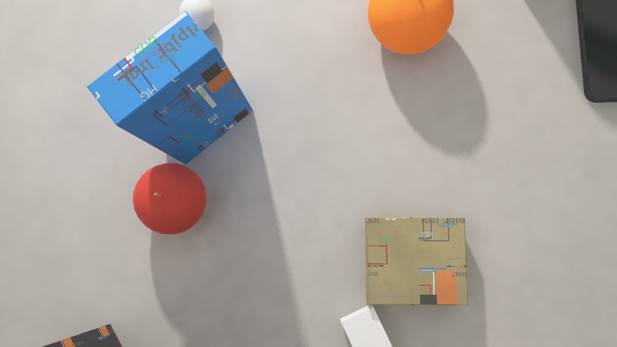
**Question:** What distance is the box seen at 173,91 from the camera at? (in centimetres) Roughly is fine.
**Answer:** Maybe 35 centimetres.

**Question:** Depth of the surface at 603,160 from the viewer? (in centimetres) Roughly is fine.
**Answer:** 48 centimetres or so.

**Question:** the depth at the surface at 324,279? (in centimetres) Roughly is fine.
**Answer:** 47 centimetres or so.

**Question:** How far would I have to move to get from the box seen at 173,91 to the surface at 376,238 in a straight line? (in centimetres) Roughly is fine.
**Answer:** They're about 21 centimetres apart.

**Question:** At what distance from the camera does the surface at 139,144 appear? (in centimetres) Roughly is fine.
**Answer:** Maybe 50 centimetres.

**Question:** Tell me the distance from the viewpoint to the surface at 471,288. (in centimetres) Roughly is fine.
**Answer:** About 47 centimetres from the camera.

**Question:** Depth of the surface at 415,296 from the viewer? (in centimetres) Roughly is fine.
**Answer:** The surface at 415,296 sits about 44 centimetres away.

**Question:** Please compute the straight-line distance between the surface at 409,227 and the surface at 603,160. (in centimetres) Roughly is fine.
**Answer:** Close to 20 centimetres.

